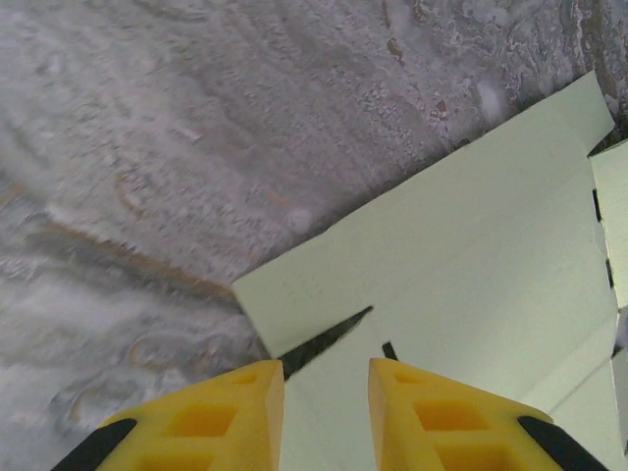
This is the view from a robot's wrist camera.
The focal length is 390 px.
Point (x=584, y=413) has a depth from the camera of 25 cm.
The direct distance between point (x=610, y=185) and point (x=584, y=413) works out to 15 cm.
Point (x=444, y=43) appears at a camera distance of 17 cm.
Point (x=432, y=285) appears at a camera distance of 17 cm.
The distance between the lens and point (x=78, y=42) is 12 cm.
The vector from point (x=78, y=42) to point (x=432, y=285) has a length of 16 cm.
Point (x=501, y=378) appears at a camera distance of 20 cm.
